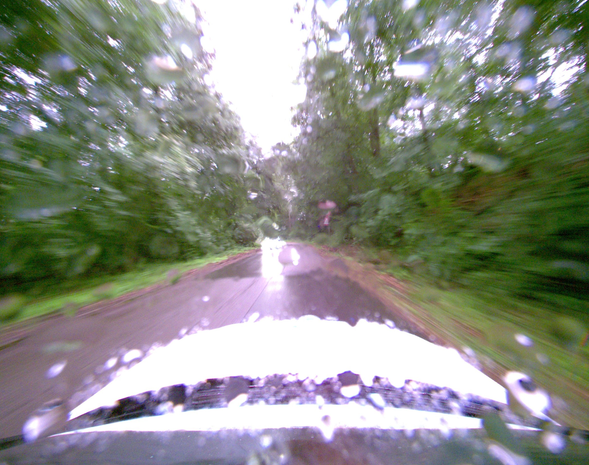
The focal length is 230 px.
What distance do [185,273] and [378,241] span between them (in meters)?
11.6

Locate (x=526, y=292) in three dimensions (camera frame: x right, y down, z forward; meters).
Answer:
(5.28, 1.34, 5.16)

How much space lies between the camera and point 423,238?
35.3 feet

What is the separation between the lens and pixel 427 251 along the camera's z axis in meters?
8.50

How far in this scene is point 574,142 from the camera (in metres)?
4.27

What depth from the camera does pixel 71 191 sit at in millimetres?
7163

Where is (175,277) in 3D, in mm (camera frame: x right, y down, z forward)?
(-4722, 1756, 9069)

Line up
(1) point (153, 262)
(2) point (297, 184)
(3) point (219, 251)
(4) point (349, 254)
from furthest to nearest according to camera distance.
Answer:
(3) point (219, 251) > (4) point (349, 254) > (2) point (297, 184) > (1) point (153, 262)

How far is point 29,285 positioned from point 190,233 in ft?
24.3

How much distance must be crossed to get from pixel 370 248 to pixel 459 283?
25.0 feet

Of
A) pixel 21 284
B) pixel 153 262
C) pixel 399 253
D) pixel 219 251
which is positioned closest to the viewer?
pixel 21 284

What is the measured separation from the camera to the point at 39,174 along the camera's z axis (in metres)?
6.44

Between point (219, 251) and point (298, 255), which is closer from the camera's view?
point (298, 255)

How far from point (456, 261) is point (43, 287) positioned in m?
14.0

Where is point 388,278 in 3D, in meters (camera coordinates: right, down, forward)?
(3.17, 1.55, 7.70)

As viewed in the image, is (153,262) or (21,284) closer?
(21,284)

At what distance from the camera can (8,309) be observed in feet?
18.1

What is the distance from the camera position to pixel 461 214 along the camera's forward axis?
924 centimetres

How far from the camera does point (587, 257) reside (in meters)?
4.97

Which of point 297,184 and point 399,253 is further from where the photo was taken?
point 297,184

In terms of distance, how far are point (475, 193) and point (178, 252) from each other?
18.5 metres

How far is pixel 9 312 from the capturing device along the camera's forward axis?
4787mm

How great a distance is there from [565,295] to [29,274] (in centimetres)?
1545
